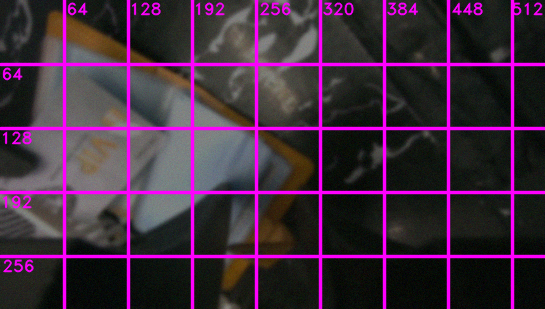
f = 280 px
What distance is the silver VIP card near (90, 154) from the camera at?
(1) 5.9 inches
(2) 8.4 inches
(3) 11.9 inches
1
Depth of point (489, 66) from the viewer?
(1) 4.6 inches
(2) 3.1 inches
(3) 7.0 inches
1
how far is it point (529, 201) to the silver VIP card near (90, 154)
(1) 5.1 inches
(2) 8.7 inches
2
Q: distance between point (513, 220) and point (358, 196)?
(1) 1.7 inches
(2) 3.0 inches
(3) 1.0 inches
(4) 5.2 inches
2
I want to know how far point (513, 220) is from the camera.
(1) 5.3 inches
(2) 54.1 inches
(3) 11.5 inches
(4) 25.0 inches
1
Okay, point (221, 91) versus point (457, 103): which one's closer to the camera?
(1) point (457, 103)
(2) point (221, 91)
1
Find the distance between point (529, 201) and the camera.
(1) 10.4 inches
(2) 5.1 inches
2
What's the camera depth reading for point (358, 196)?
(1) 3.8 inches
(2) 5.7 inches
2
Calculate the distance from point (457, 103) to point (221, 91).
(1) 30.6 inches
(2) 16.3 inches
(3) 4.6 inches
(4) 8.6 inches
3
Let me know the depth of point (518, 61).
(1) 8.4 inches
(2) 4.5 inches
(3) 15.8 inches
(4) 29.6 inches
2
